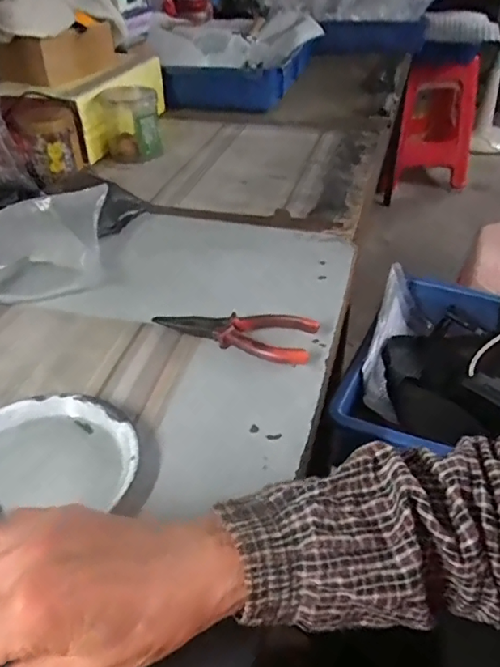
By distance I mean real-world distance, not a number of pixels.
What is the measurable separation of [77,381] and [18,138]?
0.466 meters

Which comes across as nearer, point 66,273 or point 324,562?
point 324,562

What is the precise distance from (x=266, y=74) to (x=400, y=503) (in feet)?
3.086

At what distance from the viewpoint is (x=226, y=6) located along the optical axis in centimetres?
178.3

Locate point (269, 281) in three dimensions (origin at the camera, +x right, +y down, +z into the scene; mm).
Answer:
(21, -59, 599)

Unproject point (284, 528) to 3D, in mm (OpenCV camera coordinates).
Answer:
(16, 93, 254)

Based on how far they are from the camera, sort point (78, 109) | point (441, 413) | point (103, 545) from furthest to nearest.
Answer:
point (78, 109) > point (441, 413) > point (103, 545)

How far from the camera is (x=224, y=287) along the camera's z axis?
619mm

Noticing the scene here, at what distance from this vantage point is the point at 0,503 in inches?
13.56

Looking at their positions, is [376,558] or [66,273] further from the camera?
[66,273]

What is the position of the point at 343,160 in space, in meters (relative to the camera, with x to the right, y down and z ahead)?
(0.143, -0.264, 0.815)

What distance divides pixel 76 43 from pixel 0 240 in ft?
1.515

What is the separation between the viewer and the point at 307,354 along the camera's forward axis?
1.473ft

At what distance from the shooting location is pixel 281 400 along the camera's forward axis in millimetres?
417

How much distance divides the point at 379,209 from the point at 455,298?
1.914 meters

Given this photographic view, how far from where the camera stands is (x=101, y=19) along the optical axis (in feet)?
2.882

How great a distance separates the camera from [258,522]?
0.255 m

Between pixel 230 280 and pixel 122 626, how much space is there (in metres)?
0.440

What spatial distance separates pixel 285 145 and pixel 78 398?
636mm

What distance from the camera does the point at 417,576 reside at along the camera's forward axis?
0.255m

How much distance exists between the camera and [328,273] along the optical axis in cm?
56.3

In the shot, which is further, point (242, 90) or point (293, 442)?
point (242, 90)

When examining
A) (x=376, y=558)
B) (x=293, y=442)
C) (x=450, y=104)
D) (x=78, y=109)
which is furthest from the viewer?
(x=450, y=104)
